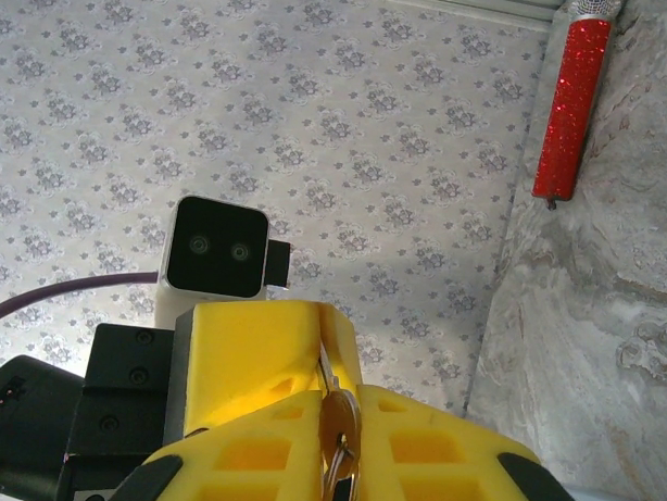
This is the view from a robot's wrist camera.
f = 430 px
Input: how far is pixel (643, 211) from the key at (336, 448) in real life
Reply in plain English.
Output: The distance of the key at (336, 448) from pixel (643, 211) is about 14.7 inches.
Input: Give the 3D distance separating pixel (231, 371) and pixel (608, 485). Reply in plain English.
Output: A string stretched from pixel (231, 371) to pixel (608, 485) would measure 14.0 inches.
Input: How far does the camera sit from pixel (643, 211)? Reply in plain English.
Output: The distance between the camera and pixel (643, 211) comes out to 13.5 inches.
Input: Judge whether the key at (336, 448) lies more than 1.3 inches away from the camera. (Y/N)
Output: Y
Input: Check whether the distance from the camera to pixel (231, 371) exceeds 6 inches. (Y/N)
Output: N
Input: Depth estimate for pixel (666, 30), please. Reply in plain English.
Output: From where the picture was taken, pixel (666, 30) is about 14.2 inches away.
Input: Distance from camera: which is greater, pixel (196, 193) or pixel (608, 485)? Reply in plain English.
Output: Of pixel (196, 193) and pixel (608, 485), the camera is farther from pixel (196, 193).
Input: Less than 14 inches from the camera: is that where pixel (60, 10) is? (Y/N)
Output: N
